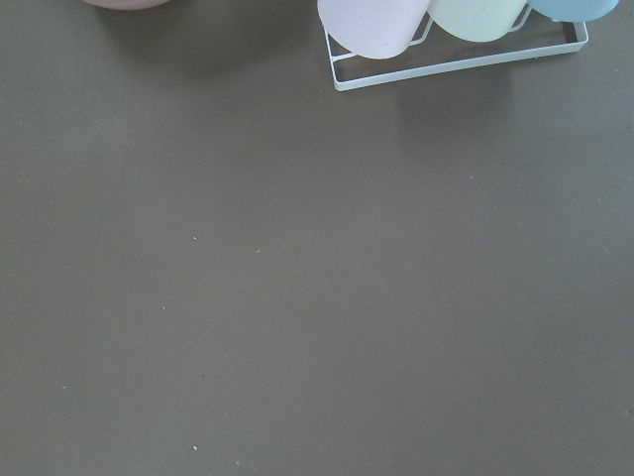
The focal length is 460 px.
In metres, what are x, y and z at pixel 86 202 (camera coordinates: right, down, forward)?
(-0.208, -0.034, 0.415)

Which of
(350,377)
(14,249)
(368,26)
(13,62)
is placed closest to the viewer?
(368,26)

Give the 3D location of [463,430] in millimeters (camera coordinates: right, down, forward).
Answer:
(118, 154, 372)

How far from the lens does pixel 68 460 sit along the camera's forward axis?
38.3cm

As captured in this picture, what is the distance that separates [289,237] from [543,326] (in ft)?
0.737

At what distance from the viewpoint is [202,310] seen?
396 mm

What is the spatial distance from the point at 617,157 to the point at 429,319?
0.218 metres

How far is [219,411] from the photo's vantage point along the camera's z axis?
0.384 m

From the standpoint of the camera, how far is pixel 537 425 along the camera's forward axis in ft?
1.215

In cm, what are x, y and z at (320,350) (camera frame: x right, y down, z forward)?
(0.3, 9.2, 38.7)

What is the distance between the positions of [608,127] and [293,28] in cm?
29.6

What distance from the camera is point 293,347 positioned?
15.29 inches

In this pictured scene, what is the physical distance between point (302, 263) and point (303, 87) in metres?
0.161

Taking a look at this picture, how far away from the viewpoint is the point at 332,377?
38.3 cm

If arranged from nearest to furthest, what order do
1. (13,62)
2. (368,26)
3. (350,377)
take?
(368,26)
(350,377)
(13,62)

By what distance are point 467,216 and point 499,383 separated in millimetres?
140

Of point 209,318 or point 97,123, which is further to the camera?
point 97,123

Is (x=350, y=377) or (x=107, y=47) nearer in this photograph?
(x=350, y=377)

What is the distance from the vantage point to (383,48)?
1.051ft

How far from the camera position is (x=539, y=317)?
0.383 meters

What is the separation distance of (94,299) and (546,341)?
0.385m

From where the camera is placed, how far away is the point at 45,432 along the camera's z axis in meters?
0.387
